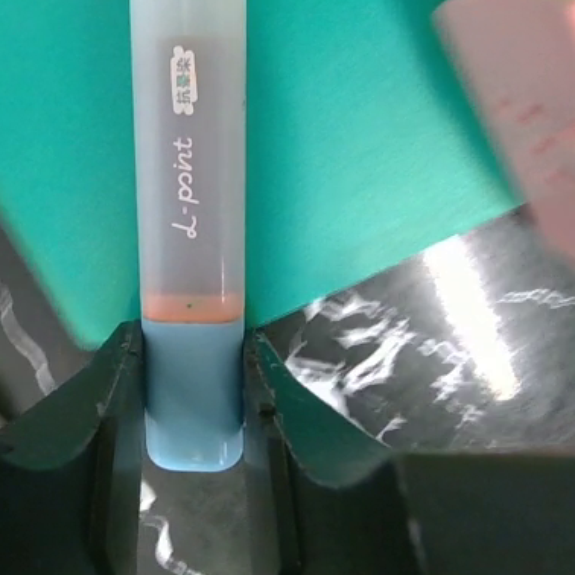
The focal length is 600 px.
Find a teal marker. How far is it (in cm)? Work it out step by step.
Pixel: (190, 117)
Edges: (137, 203), (244, 203)
Size in pixels = 244 - 137 = 107 px
Physical size ≈ 2.3 cm
Depth = focal length · physical size / size in pixels = 600 · 2.3 / 107 = 12.9 cm
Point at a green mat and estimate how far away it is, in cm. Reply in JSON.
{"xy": [326, 72], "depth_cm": 12.9}
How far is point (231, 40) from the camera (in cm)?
11.7
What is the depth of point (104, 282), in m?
0.151
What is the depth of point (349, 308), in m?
0.148
